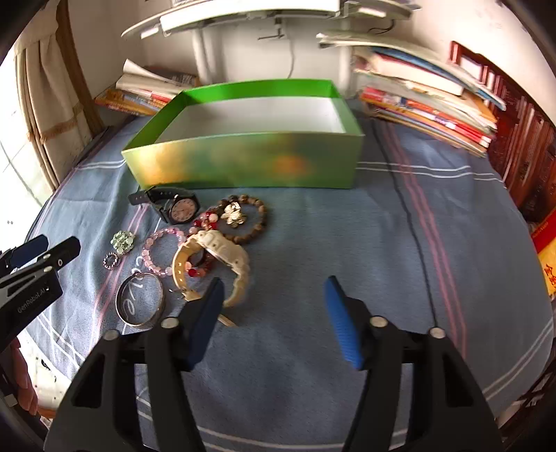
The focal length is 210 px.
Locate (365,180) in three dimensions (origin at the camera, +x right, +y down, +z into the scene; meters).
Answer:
(0.111, -0.056, 0.244)

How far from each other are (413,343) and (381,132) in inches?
13.36

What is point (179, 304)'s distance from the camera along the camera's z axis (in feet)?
0.545

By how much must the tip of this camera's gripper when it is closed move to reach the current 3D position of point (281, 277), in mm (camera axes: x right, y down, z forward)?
(5, 7, 50)

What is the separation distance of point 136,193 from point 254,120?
23.0 cm

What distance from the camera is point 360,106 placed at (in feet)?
1.290

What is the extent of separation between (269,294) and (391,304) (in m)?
0.105

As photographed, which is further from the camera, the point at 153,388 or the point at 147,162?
the point at 147,162

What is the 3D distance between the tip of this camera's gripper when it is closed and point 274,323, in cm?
4.7

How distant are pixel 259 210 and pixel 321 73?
47.0cm

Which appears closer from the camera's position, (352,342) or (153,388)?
(153,388)

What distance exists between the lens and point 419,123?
0.984 feet

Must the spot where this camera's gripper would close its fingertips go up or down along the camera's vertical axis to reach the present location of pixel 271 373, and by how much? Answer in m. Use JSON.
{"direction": "down", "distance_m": 0.071}

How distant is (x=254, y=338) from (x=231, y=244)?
7.4cm

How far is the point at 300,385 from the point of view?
123mm

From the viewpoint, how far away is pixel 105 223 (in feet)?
0.738

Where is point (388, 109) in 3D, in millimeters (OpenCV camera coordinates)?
(218, -224, 323)

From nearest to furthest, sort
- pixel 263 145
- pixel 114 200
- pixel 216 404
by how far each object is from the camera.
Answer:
pixel 216 404
pixel 263 145
pixel 114 200

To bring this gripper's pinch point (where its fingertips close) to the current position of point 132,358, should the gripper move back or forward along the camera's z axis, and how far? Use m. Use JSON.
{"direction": "back", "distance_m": 0.072}

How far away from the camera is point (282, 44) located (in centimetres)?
39.4

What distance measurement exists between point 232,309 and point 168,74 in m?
0.573

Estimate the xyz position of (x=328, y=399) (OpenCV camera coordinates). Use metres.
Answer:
(0.039, 0.125, 0.114)

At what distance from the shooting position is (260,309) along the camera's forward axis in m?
0.163

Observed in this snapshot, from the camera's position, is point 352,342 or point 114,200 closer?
point 352,342

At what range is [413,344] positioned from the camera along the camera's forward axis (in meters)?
0.060

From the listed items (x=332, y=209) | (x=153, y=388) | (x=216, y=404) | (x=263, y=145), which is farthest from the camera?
(x=332, y=209)

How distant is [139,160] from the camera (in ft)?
0.690
